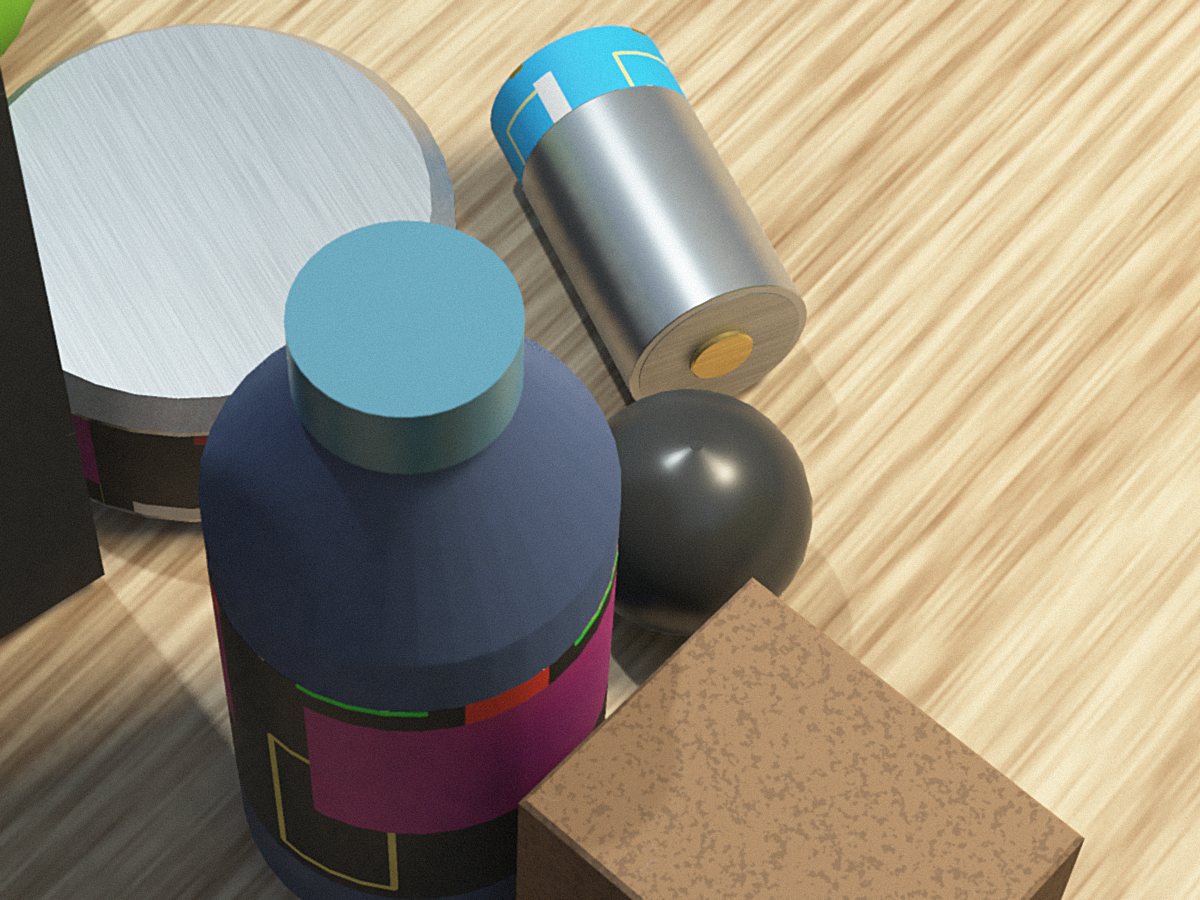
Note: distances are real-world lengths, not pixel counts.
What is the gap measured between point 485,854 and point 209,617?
76mm

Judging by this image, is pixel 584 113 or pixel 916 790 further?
pixel 584 113

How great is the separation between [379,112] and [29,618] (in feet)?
0.34

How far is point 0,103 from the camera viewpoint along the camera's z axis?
39.5cm

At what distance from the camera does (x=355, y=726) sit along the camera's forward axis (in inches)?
16.18

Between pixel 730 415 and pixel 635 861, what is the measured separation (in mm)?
91

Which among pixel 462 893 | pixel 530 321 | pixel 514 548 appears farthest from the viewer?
pixel 530 321

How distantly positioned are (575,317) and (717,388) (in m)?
0.03

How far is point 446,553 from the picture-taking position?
0.39 m

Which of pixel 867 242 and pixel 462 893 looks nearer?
pixel 462 893

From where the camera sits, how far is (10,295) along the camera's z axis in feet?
1.40

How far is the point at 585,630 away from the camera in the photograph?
414 mm

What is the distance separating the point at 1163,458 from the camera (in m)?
0.52

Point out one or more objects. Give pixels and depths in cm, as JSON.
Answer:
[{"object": "ball", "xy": [703, 507], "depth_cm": 46.9}, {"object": "battery", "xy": [646, 215], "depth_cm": 50.6}]

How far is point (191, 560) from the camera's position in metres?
0.50

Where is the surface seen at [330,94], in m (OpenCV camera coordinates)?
(-0.046, -0.060, 0.514)

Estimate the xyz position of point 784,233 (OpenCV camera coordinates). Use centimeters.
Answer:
(3.3, -3.9, 54.5)

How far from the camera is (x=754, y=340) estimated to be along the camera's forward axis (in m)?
0.51
